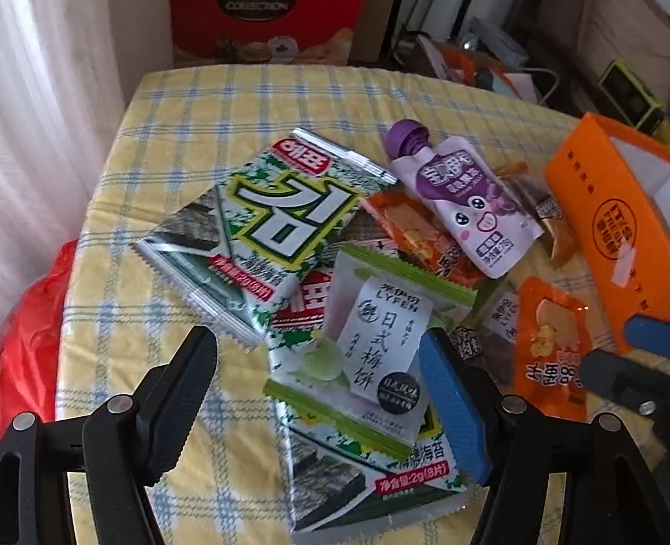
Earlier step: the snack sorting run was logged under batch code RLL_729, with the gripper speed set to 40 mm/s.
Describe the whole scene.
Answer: Several packaged snacks lie heaped on a table covered with a yellow, white and blue checked cloth, with an orange box at the right. Black gripper parts, some with blue pieces, enter from the bottom and right edges. A pale curtain and a red plastic bag are on the left, and a red box and some clutter sit behind the table.
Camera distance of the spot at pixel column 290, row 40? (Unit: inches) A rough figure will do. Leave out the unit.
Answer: 19
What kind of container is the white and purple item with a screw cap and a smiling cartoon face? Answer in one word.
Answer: Pouch
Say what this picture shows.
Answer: A robot gripper's dark fingers reach over a pile of colourful snack packets on a table with a checked cloth.
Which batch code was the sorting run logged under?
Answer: Batch code RLL_729
